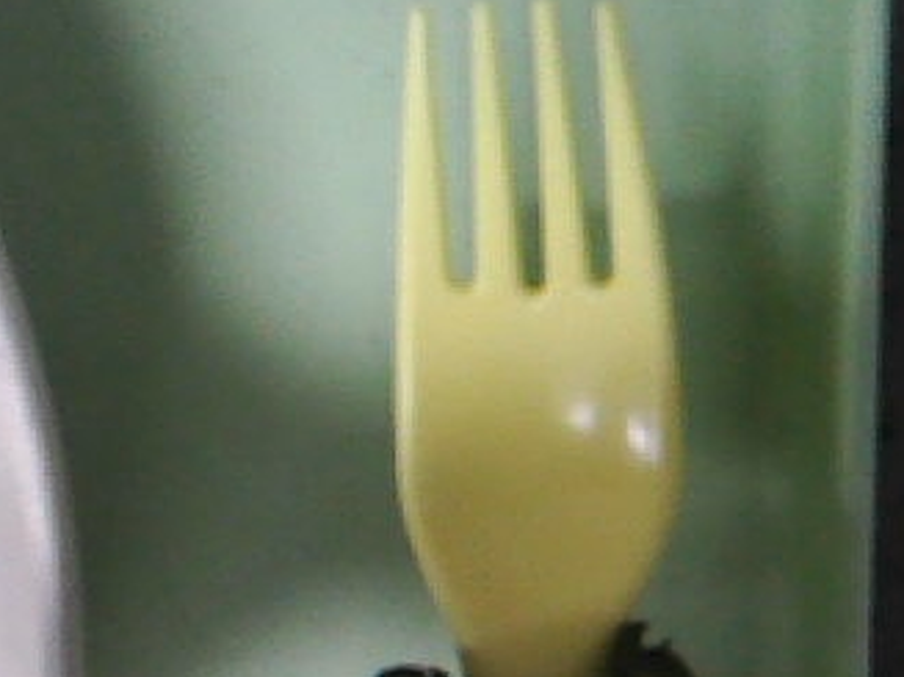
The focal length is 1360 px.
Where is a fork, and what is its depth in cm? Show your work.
Position in the image: (537, 435)
Opposite edges: (413, 545), (662, 545)
Size in the image = 662 - 413 = 249 px
Physical size: about 2.1 cm
Distance = focal length * physical size / size in the image = 1360 * 2.1 / 249 = 11.5 cm
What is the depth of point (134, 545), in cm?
14.6
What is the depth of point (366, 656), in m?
0.15
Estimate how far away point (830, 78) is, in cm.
13.1
